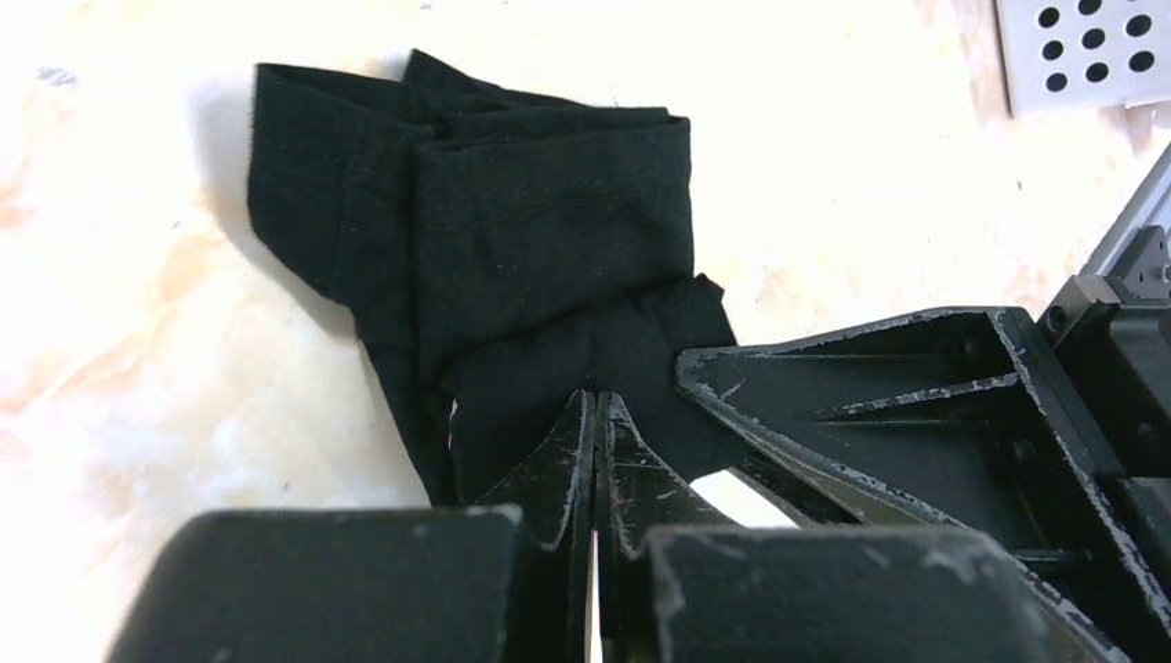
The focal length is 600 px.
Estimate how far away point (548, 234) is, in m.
0.149
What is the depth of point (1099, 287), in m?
0.132
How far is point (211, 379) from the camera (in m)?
0.130
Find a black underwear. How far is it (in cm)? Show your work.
Pixel: (539, 235)
Edge pixels: (314, 289), (692, 246)
Span in the image = √((692 - 314)² + (289 - 246)²) = 380 px
Real span ≈ 9.9 cm
Depth = focal length × real span / span in the image = 600 × 9.9 / 380 = 15.6 cm
